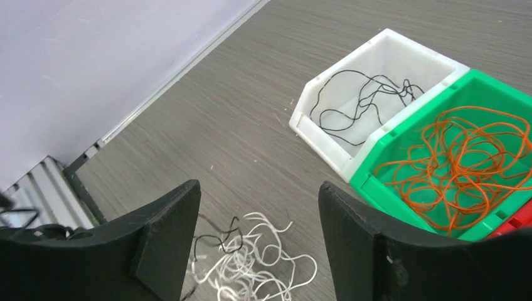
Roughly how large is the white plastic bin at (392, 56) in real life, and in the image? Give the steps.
Actual size ≈ 18.7 cm
Edges: (311, 147), (422, 45)
Size in the image = sqrt((422 - 311)^2 + (147 - 45)^2) = 151 px
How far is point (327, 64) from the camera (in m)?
0.47
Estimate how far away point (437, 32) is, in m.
0.44
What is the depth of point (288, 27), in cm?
55.0
